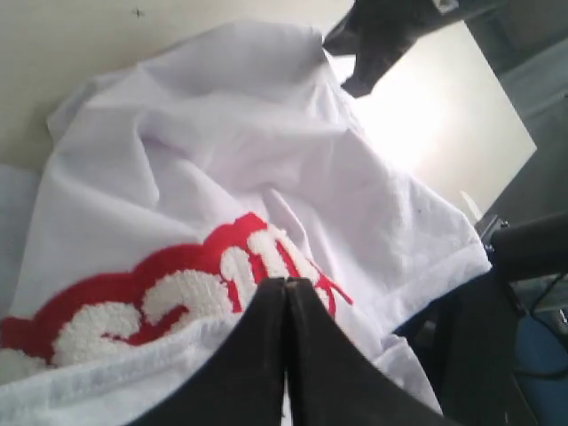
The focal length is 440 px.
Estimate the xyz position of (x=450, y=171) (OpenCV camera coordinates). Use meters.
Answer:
(0.210, -0.027, 0.549)

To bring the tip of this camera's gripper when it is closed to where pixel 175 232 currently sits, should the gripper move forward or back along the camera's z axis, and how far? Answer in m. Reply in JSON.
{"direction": "forward", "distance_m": 0.112}

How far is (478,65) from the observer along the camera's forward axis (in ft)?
2.53

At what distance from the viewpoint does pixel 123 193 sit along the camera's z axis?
0.751ft

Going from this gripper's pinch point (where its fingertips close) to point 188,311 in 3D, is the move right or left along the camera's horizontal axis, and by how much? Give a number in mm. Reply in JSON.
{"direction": "left", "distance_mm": 48}

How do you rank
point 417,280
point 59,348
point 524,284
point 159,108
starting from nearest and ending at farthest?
1. point 59,348
2. point 159,108
3. point 417,280
4. point 524,284

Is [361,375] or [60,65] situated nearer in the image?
[361,375]

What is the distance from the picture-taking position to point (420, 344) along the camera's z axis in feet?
1.36

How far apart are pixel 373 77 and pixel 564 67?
2159 mm

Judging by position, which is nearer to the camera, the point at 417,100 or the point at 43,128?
the point at 43,128

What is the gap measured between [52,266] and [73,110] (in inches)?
3.52

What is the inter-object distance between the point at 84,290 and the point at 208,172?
0.11 meters

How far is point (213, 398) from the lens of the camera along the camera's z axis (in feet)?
0.21

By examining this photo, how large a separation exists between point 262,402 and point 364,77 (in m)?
0.30

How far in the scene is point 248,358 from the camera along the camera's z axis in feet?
0.25

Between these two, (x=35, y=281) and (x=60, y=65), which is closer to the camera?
(x=35, y=281)

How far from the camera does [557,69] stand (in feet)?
6.70

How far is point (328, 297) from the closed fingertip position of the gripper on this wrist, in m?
0.18

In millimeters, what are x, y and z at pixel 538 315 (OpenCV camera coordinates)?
(278, 133, 479)

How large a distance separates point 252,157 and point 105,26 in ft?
0.42

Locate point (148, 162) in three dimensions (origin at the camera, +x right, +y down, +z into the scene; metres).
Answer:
(-0.076, -0.017, 0.248)

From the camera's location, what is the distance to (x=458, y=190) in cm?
54.4

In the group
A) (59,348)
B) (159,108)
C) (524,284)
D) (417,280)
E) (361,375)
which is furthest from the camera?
(524,284)

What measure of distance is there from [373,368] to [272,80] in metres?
0.28

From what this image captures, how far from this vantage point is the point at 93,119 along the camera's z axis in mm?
230

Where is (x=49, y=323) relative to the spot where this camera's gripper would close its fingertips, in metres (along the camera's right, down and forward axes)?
(-0.104, 0.025, 0.074)

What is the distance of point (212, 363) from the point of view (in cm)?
7.6
